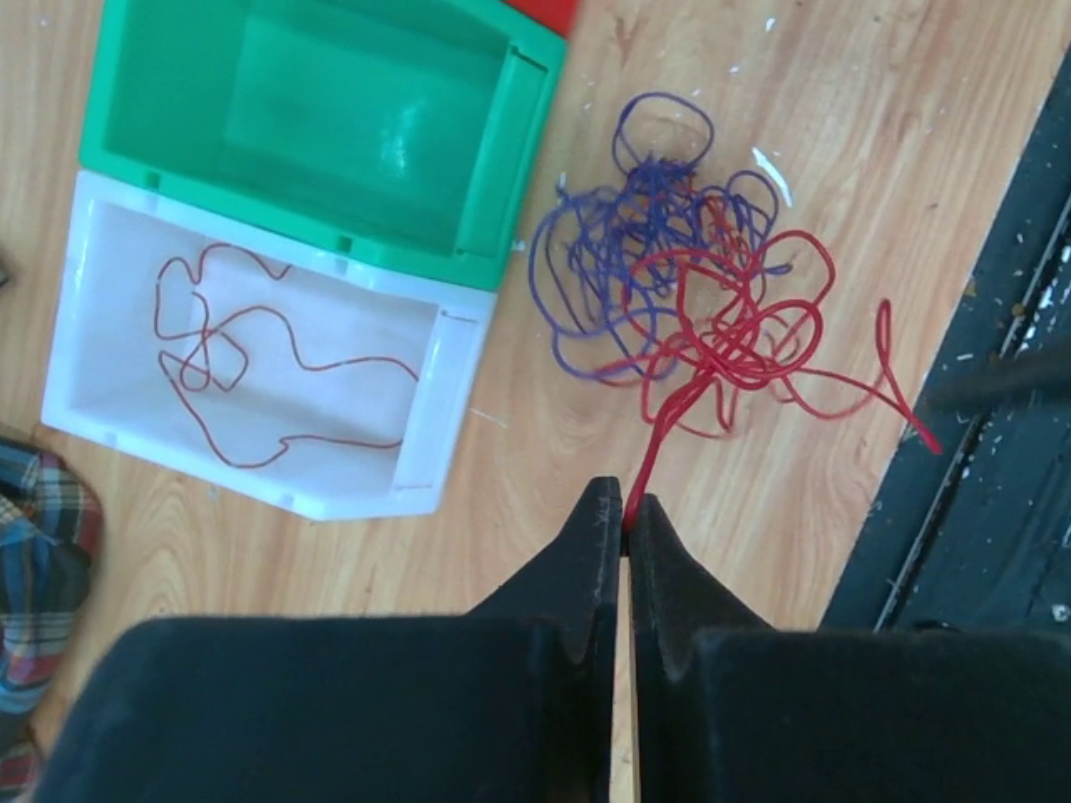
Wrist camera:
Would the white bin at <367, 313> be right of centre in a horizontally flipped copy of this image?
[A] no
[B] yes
[B]
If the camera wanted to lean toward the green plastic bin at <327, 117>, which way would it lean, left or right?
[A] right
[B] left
[B]
